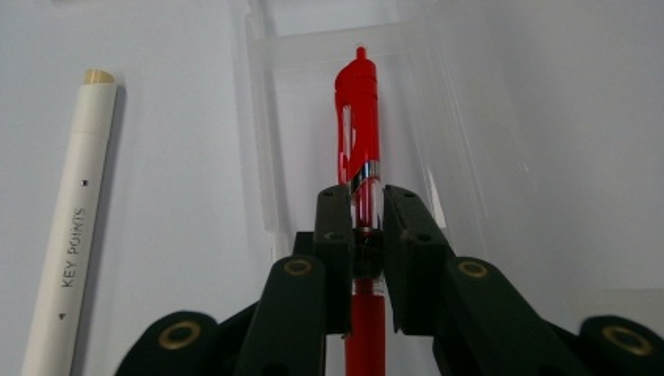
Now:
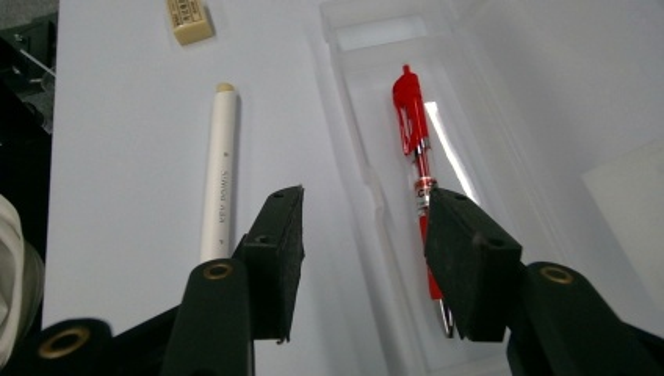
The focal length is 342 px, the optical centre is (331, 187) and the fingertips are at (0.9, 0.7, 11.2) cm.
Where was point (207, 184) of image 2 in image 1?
[51, 227]
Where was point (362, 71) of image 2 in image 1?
[298, 65]
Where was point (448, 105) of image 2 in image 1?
[406, 120]
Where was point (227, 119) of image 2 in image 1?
[93, 128]
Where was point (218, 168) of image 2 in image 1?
[70, 204]
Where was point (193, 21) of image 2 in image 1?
out of view
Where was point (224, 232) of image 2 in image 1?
[70, 301]
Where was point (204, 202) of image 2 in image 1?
[44, 256]
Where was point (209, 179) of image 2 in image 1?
[55, 220]
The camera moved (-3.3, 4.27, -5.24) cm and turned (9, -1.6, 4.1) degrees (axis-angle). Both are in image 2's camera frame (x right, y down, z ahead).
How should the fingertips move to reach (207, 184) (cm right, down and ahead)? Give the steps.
Match in image 1: (51, 227)
Lens distortion: small
With the camera's turn undone = (51, 227) rotated by (-9, 1.6, -4.1) degrees = (63, 302)
Disparity in x = 63 - 207 = -144 px
Pixels from centre = 63 - 331 = -268 px
Depth = (focal length × move right - pixels from centre × move ahead) / disparity = (342 × (-3.3) - (-268) × (-5.24)) / (-144) = (-1128.6 - 1404.32) / (-144) = -2532.92 / (-144) = 17.6 cm
Right of the camera = (x - centre x) × depth / focal length = (207 - 331) × 17.6 / 342 = -6.4 cm
Down from the camera = (y - centre y) × depth / focal length = (184 - 187) × 17.6 / 342 = -0.2 cm
Offset = (right, down, depth) - fingertips = (-6.4, -0.2, 17.6) - (0.9, 0.7, 11.2) = (-7.3, -0.9, 6.4) cm
If I closed now, would that point be between the fingertips? no
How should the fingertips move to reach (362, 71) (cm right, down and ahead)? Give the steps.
Match in image 1: (298, 65)
Lens distortion: small
With the camera's turn undone = (298, 65) rotated by (-9, 1.6, -4.1) degrees = (302, 125)
Disparity in x = 302 - 362 = -60 px
Pixels from centre = 302 - 331 = -29 px
Depth = (focal length × move right - pixels from centre × move ahead) / disparity = (342 × (-3.3) - (-29) × (-5.24)) / (-60) = (-1128.6 - 151.96) / (-60) = -1280.56 / (-60) = 21.3 cm
Right of the camera = (x - centre x) × depth / focal length = (362 - 331) × 21.3 / 342 = 1.9 cm
Down from the camera = (y - centre y) × depth / focal length = (71 - 187) × 21.3 / 342 = -7.2 cm
Offset = (right, down, depth) - fingertips = (1.9, -7.2, 21.3) - (0.9, 0.7, 11.2) = (1.0, -7.9, 10.1) cm
If I closed now, would that point be between the fingertips? no
